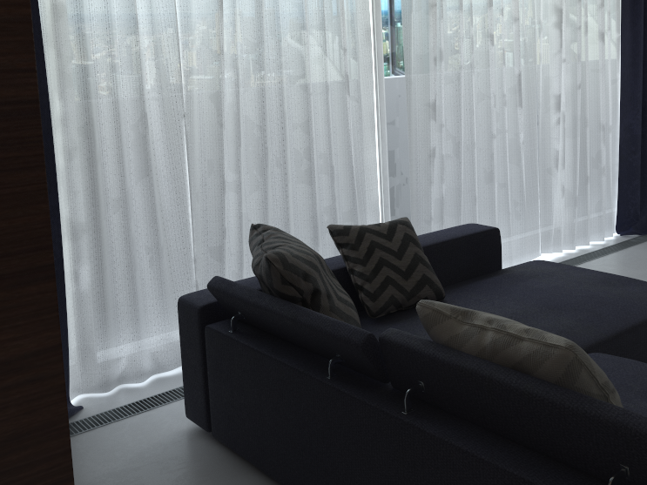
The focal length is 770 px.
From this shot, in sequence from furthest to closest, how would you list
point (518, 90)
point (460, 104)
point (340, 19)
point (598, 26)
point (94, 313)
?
point (598, 26) → point (518, 90) → point (460, 104) → point (340, 19) → point (94, 313)

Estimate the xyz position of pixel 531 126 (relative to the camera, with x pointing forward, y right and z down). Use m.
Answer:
(4.70, 1.27, -0.71)

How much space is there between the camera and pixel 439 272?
137 inches

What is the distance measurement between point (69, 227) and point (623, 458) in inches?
88.7

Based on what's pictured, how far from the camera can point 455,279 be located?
3.54 meters

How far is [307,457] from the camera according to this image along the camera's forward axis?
2.34 m

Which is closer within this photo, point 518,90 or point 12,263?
point 12,263

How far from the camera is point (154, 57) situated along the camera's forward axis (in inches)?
124

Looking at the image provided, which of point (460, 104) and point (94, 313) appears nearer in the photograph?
point (94, 313)

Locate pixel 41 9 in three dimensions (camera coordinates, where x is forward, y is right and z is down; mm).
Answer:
(2817, -1077, -885)

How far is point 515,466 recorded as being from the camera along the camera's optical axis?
1.73 meters

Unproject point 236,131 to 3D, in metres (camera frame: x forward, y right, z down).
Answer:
(3.45, -0.40, -0.50)

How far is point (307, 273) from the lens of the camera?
8.06 feet

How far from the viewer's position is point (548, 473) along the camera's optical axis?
170 cm

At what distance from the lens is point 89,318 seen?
10.5 ft

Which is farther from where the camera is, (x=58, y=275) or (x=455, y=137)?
(x=455, y=137)

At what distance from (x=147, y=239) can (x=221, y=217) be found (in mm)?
353

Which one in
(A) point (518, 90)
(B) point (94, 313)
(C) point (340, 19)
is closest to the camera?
(B) point (94, 313)

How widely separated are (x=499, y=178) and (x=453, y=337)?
2.82 m

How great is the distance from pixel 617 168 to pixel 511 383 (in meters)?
4.05

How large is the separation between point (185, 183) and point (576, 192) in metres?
2.81

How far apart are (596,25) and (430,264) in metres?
2.52

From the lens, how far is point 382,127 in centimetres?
411
